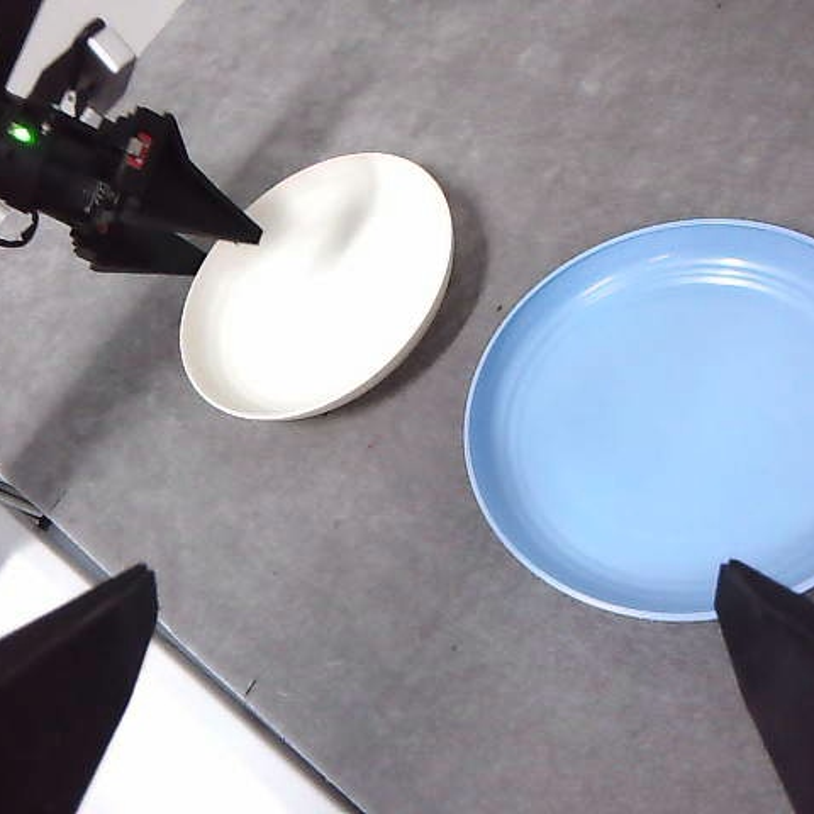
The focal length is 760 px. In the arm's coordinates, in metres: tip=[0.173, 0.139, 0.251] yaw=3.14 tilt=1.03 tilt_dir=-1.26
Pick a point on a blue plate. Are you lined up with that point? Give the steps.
Blue plate: at (702, 397)
Where the gripper would land if lowered vertically: (703, 778)
Error right in the picture ≈ 0.032 m
Error up in the picture ≈ 0.159 m
Picture right, in the arm's axes = (cos(yaw), sin(yaw)) = (cos(3.14), sin(3.14)) = (-1.000, 0.002)
Picture up, in the arm's axes = (-sin(yaw), cos(yaw)) = (-0.002, -1.000)
Move = error right · picture right + error up · picture up = 0.032 · (-1.000, 0.002) + 0.159 · (-0.002, -1.000) = (-0.032, -0.159) m
Goal = tip + move = (0.173, 0.139) + (-0.032, -0.159) = (0.141, -0.020) m
Length of the move = √((-0.032)² + (-0.159)²) = 0.162 m
Lined up (within 0.02 m)? 0.162 ≥ 0.02, so no
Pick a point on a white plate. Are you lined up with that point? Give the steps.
White plate: at (304, 317)
Where the gripper would land if lowered vertically: (703, 778)
Error right in the picture ≈ -0.197 m
Error up in the picture ≈ 0.280 m
Picture right, in the arm's axes = (cos(yaw), sin(yaw)) = (cos(3.14), sin(3.14)) = (-1.000, 0.002)
Picture up, in the arm's axes = (-sin(yaw), cos(yaw)) = (-0.002, -1.000)
Move = error right · picture right + error up · picture up = -0.197 · (-1.000, 0.002) + 0.280 · (-0.002, -1.000) = (0.196, -0.280) m
Goal = tip + move = (0.173, 0.139) + (0.196, -0.280) = (0.369, -0.141) m
Length of the move = √(0.196² + (-0.280)²) = 0.342 m
Lined up (within 0.02 m)? 0.342 ≥ 0.02, so no
